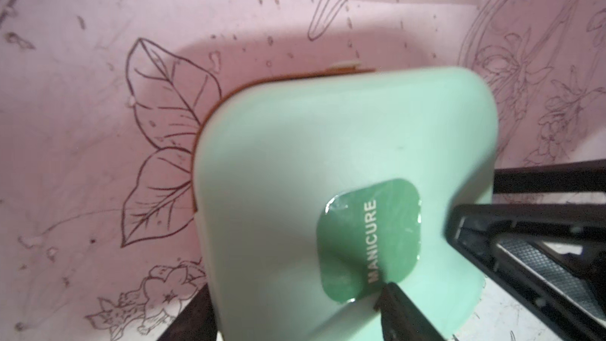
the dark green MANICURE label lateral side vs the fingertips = Right.
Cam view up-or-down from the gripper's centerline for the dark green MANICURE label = Up.
